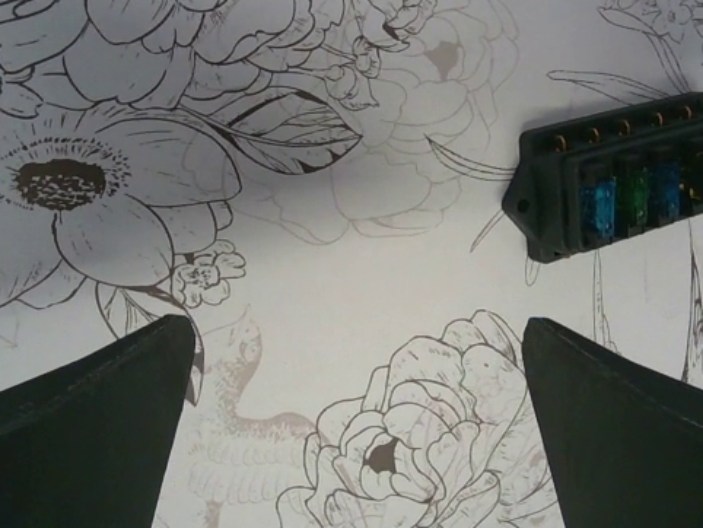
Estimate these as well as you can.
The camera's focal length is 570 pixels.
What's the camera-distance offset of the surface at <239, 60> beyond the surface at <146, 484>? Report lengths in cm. Around 5.4cm deeper.
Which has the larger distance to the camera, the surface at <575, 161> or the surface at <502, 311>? The more distant is the surface at <502, 311>.
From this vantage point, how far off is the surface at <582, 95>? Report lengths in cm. 22.1cm or so.
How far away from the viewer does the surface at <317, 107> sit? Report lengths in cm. Somewhere near 18.5cm.
